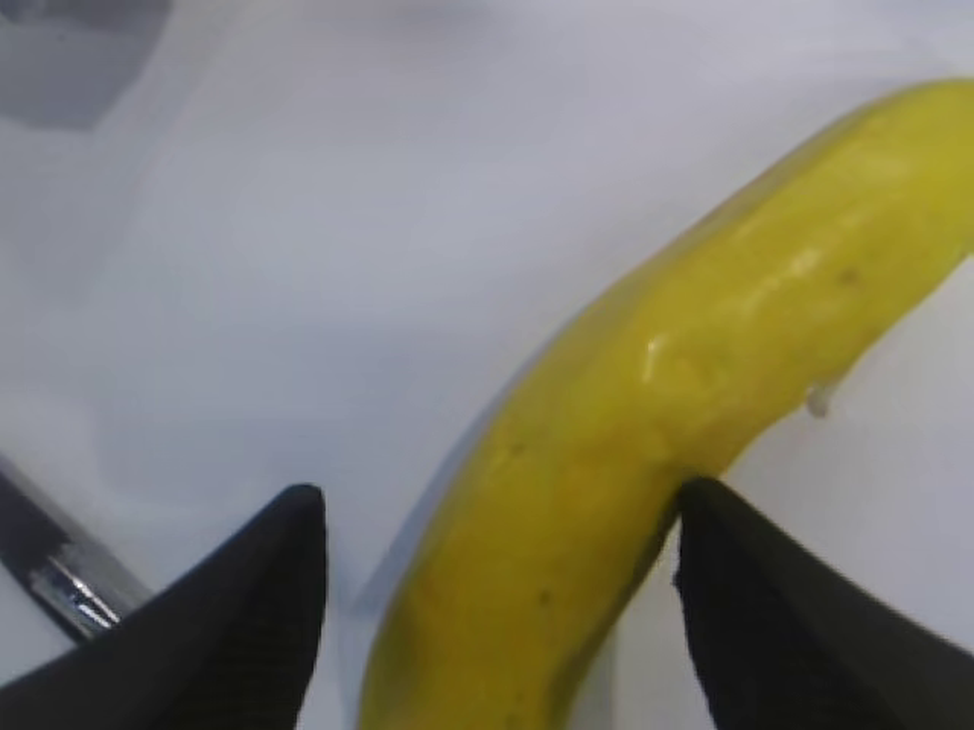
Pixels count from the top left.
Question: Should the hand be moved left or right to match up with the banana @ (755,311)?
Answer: right

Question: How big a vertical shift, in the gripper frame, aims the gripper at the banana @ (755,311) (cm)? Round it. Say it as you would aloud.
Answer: four centimetres up

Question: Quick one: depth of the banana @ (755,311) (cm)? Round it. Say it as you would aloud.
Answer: eleven centimetres

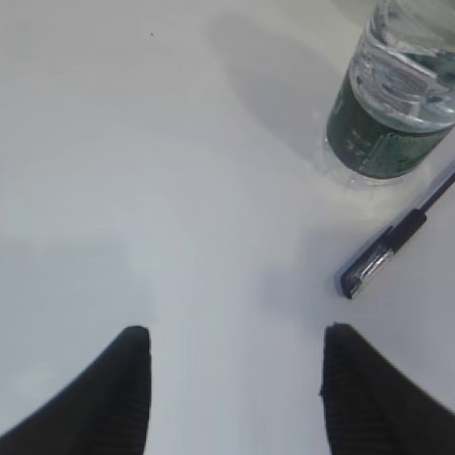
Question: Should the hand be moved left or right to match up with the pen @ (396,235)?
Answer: right

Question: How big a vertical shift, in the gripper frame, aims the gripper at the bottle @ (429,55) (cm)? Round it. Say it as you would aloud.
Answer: six centimetres up

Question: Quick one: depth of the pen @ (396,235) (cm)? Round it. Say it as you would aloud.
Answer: thirty centimetres

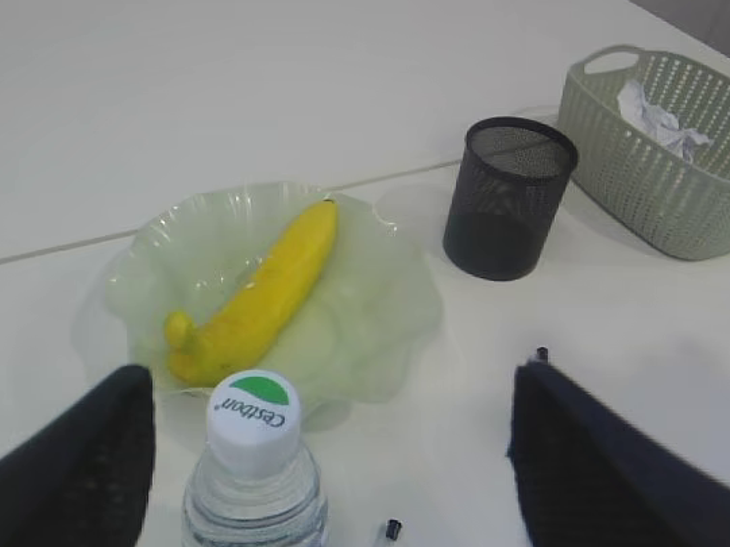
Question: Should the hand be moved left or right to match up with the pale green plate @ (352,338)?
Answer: right

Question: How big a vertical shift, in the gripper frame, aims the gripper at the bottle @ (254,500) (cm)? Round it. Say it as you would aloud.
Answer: ten centimetres down

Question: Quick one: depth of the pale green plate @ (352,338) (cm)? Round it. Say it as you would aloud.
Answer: forty-seven centimetres

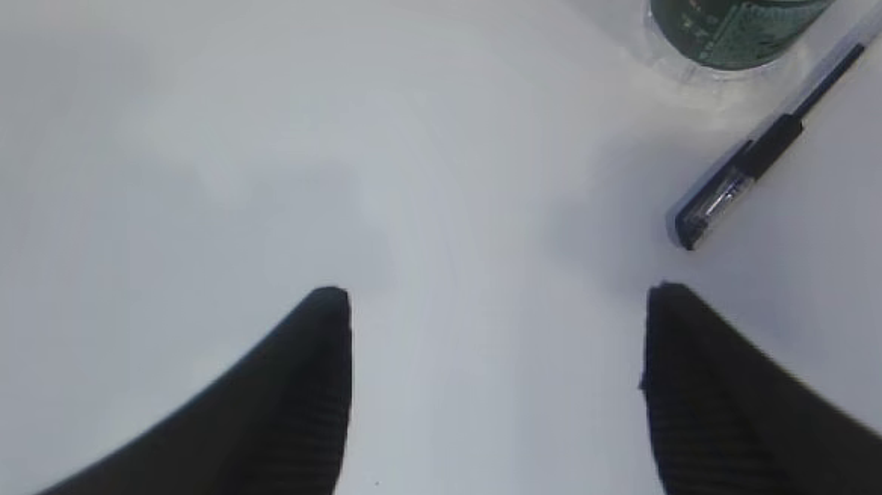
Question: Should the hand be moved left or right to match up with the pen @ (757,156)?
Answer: right

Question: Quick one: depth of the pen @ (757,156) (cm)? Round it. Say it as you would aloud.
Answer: twenty-nine centimetres

